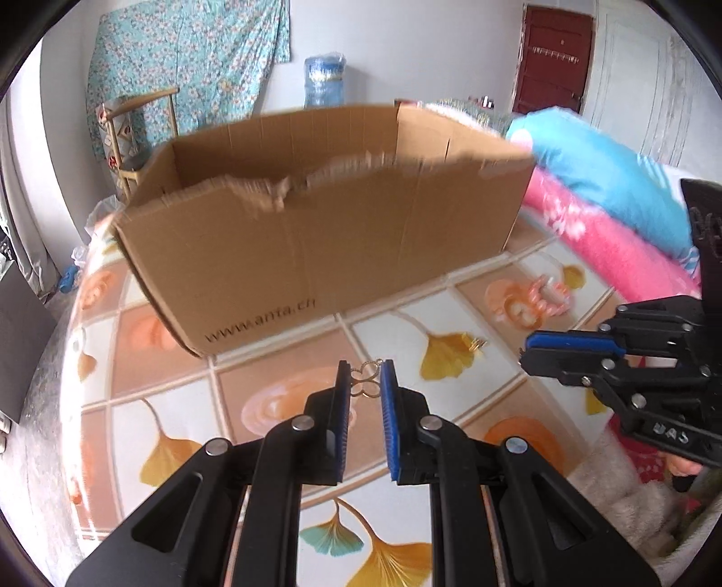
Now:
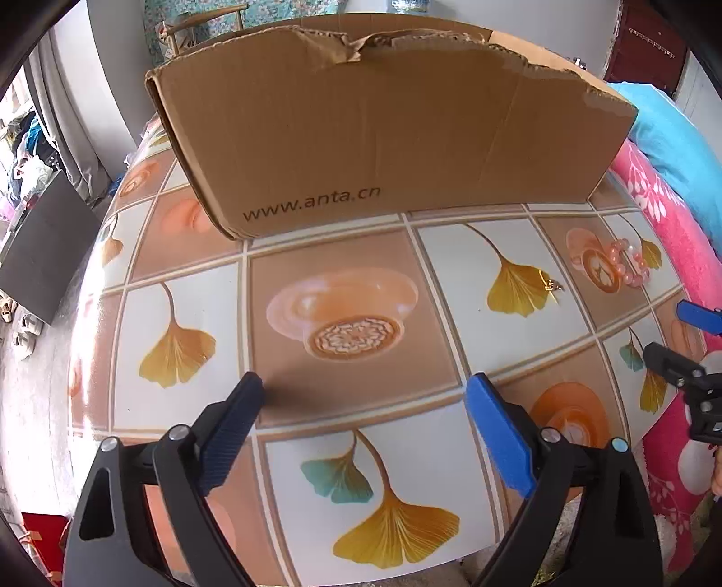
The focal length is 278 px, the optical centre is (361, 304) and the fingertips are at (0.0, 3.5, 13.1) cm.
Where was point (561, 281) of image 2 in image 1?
[485, 336]
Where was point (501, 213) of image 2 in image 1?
[423, 291]
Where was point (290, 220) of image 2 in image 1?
[245, 336]
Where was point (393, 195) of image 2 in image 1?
[326, 302]
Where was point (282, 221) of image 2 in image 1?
[238, 338]
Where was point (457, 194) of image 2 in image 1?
[381, 288]
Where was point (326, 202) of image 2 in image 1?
[272, 318]
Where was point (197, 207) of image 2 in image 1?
[159, 325]
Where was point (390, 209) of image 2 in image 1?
[326, 312]
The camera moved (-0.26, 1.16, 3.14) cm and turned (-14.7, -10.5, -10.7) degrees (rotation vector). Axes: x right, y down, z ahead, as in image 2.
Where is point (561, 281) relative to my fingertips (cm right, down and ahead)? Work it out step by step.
Same point in image 1: (485, 336)
Lens distortion: too large to triangulate
Depth by eye ≈ 14.0 cm
Right of the camera ≈ 12.5 cm
Down from the camera ≈ -1.4 cm
Offset = (right, down, depth) - fingertips = (12.5, -1.4, 14.0) - (0.0, 3.5, 13.1) = (12.5, -4.9, 0.9) cm
Would the fingertips close on that exact spot? no
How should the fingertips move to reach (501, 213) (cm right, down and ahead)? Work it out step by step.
Same point in image 1: (423, 291)
Lens distortion: too large to triangulate
Depth by eye ≈ 16.5 cm
Right of the camera ≈ 9.6 cm
Down from the camera ≈ -6.2 cm
Offset = (right, down, depth) - fingertips = (9.6, -6.2, 16.5) - (0.0, 3.5, 13.1) = (9.6, -9.7, 3.4) cm
Would the fingertips close on that exact spot? no
